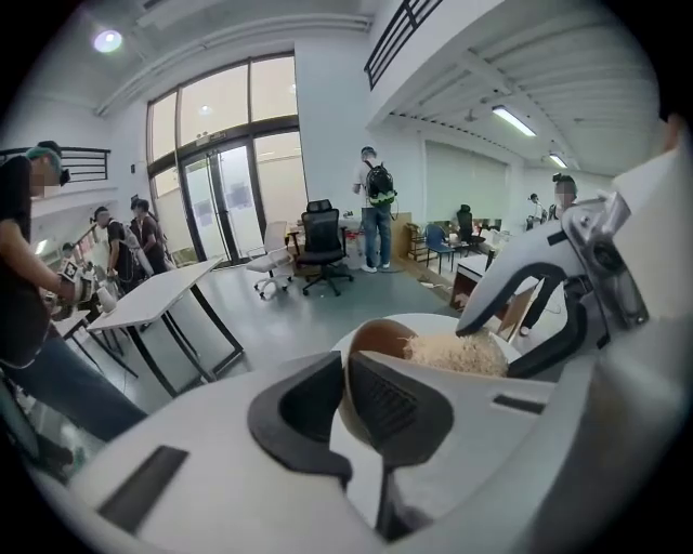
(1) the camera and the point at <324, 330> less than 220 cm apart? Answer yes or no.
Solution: Yes.
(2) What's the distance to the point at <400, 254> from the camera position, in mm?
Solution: 3365
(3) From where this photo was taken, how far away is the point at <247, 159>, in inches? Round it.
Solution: 93
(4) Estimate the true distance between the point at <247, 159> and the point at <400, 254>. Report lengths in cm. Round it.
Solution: 356
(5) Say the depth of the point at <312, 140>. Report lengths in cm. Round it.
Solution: 229
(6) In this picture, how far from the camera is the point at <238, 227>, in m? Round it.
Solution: 2.80
